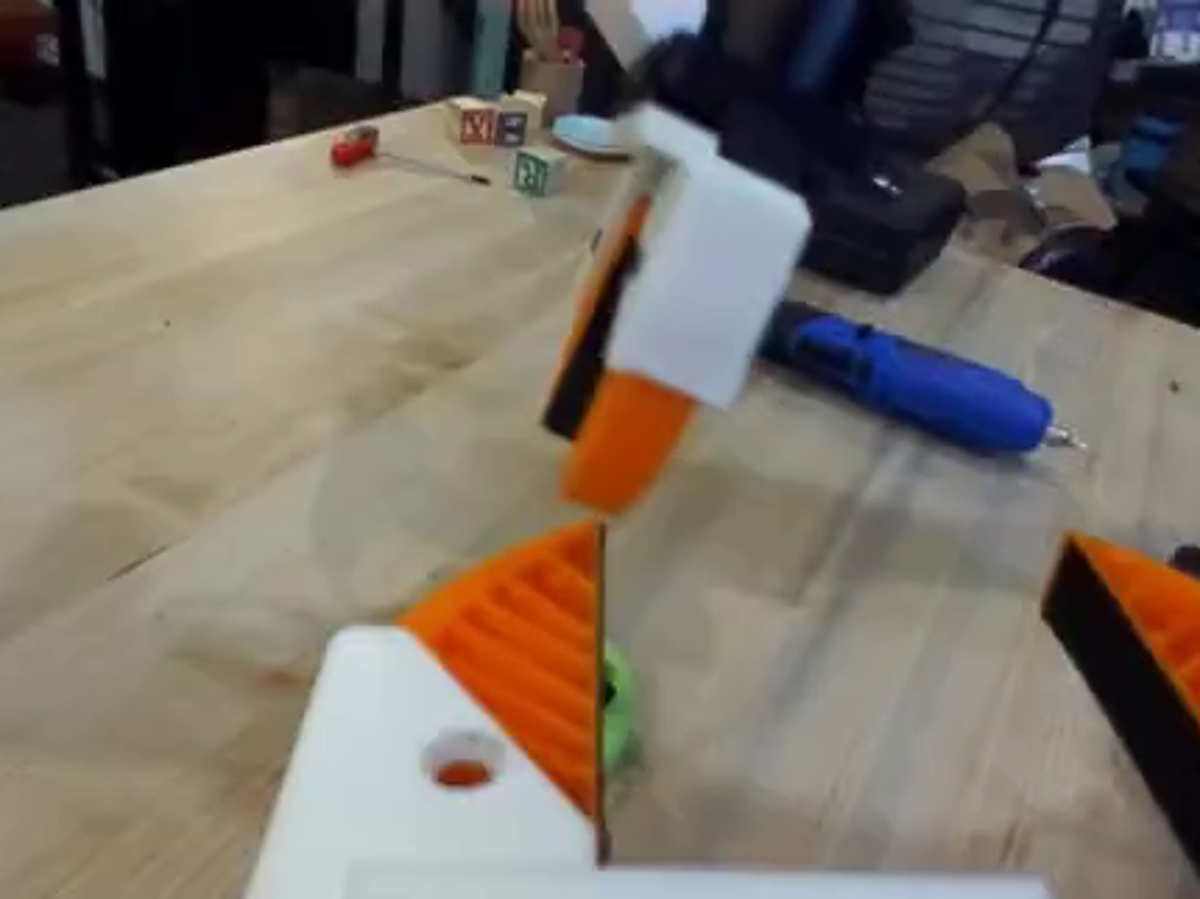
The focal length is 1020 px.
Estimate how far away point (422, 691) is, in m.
0.124
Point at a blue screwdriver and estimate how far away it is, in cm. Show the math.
Location: (919, 386)
Edges: (912, 423), (940, 353)
Apparent size = √((940 - 912)² + (423 - 353)²) = 75 px
Actual size ≈ 4.4 cm
Depth = focal length × actual size / apparent size = 1020 × 4.4 / 75 = 59.8 cm
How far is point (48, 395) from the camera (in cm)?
48.1
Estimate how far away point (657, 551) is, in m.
0.469
